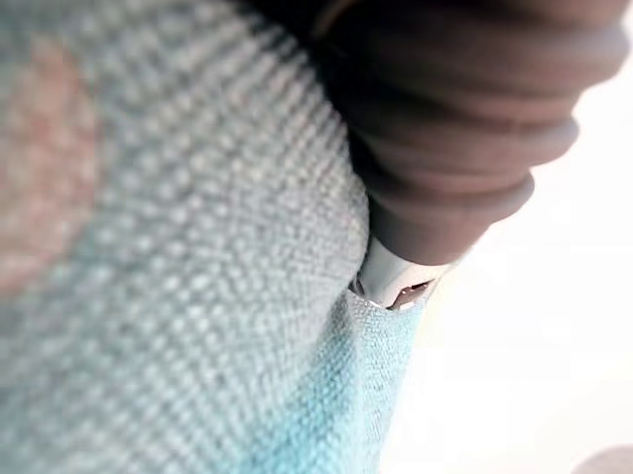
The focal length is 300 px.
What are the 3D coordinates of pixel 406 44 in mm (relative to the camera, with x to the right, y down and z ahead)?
(13, -28, 45)

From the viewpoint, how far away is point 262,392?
2.26 inches

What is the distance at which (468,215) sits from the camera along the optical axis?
62mm

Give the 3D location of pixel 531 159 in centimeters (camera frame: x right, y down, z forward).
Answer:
(3.8, -1.4, 5.4)

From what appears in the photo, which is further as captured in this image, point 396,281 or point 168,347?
point 396,281

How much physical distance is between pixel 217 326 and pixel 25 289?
2.3 centimetres

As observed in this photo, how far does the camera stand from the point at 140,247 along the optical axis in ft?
0.131

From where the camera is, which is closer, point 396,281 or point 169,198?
point 169,198

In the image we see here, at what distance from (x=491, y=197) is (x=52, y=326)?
7.4cm

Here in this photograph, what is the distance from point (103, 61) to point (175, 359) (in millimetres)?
39

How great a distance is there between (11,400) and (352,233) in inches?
2.44

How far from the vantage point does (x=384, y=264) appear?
0.074 meters

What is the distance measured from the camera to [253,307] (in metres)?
0.053

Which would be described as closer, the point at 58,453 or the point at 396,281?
the point at 58,453

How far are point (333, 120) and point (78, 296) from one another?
48 mm

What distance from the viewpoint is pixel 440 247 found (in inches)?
2.74

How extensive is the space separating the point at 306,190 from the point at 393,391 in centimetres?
8.4

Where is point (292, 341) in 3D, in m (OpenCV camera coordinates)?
(-0.005, 0.022, 0.062)

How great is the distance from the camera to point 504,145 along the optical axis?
5.1cm

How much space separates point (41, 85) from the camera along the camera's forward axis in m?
0.034

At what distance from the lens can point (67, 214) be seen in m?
0.036
